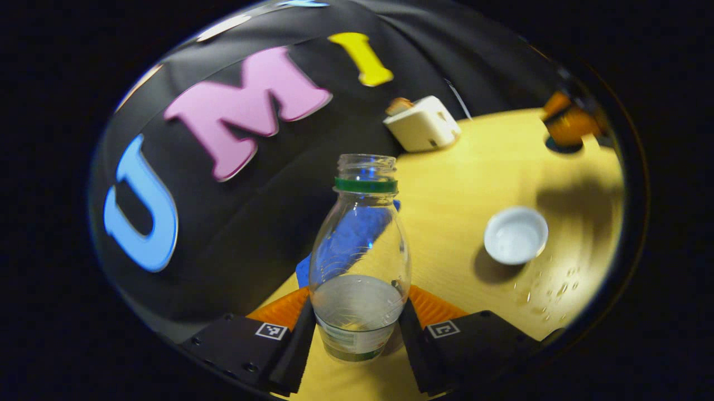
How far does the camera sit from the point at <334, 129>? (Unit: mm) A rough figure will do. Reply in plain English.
About 446 millimeters from the camera.
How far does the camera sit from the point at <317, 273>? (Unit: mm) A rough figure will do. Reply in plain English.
About 89 millimeters from the camera.
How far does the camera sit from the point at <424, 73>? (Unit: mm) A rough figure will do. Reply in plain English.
About 526 millimeters from the camera.
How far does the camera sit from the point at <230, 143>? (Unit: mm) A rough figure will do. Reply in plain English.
About 311 millimeters from the camera.
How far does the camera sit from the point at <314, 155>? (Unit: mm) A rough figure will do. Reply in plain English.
About 433 millimeters from the camera.
